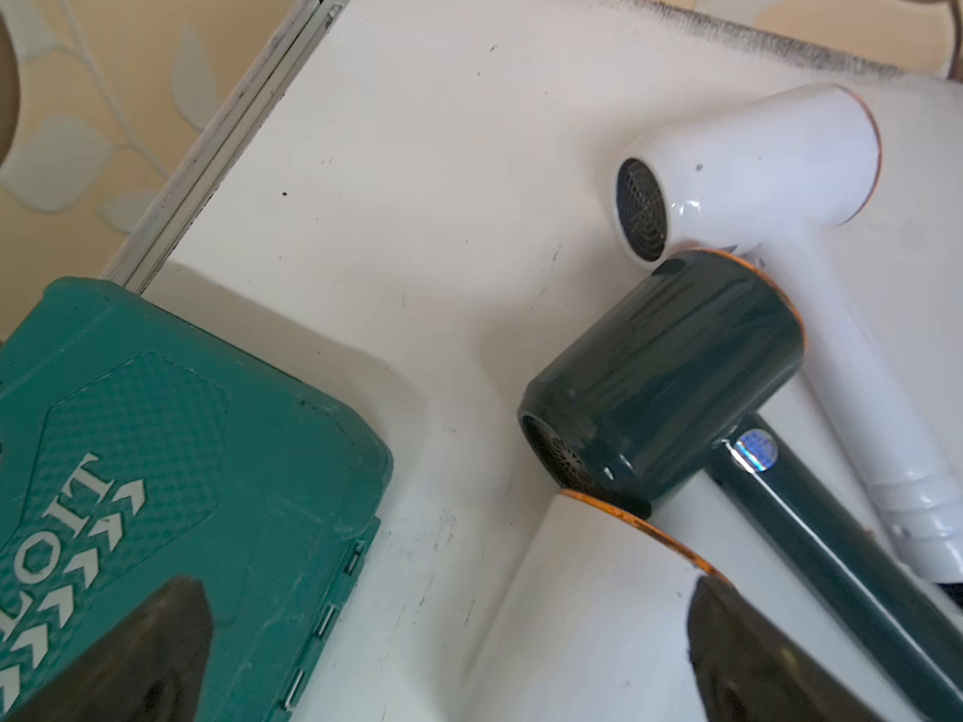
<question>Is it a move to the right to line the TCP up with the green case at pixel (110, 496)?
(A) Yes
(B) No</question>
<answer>B</answer>
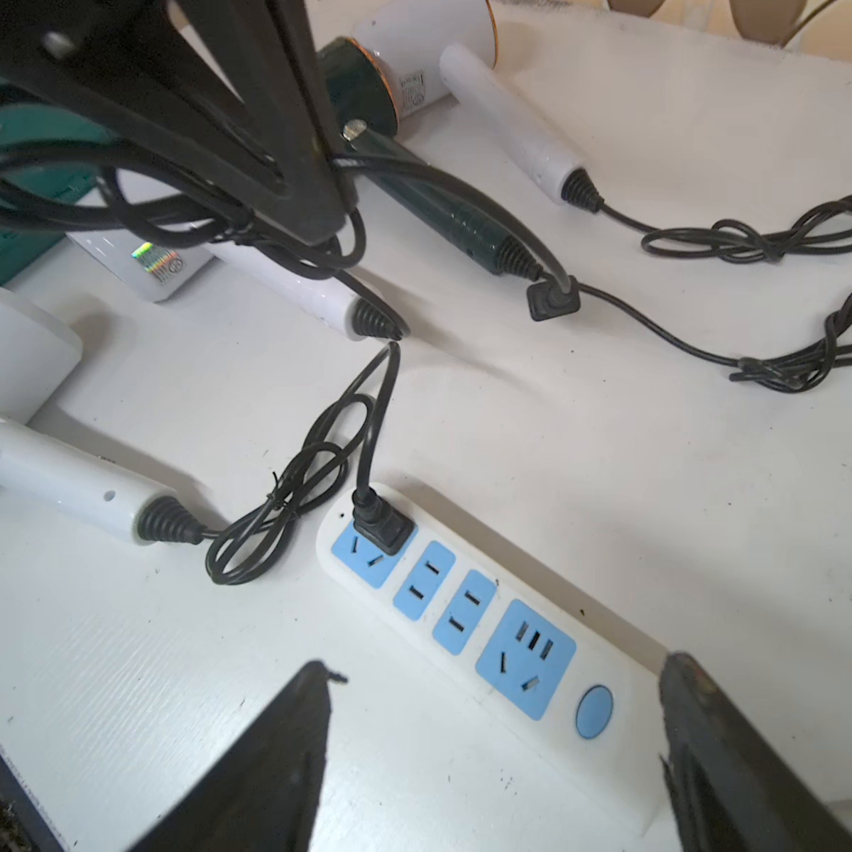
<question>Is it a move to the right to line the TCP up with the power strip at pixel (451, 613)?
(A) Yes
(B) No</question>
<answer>B</answer>
